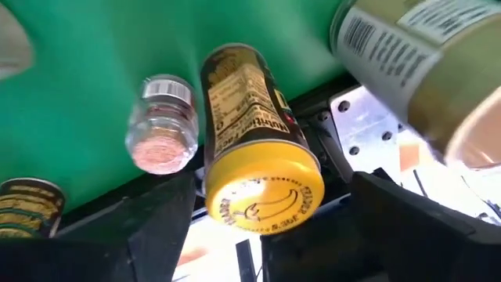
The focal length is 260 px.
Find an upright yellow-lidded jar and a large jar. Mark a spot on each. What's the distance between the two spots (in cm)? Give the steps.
Upright yellow-lidded jar: pixel (262, 180), depth ≈ 9.1 cm
Large jar: pixel (423, 63), depth ≈ 10.0 cm
Gap in the image plane ≈ 7.8 cm
Depth gap = 10.0 - 9.1 = 0.9 cm
Distance = sqrt(gap in the image plane^2 + depth gap^2) = sqrt(7.8^2 + 0.9^2) = 7.9 cm
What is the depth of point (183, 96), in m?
0.159
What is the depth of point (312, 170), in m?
0.094
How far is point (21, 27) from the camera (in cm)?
13.2
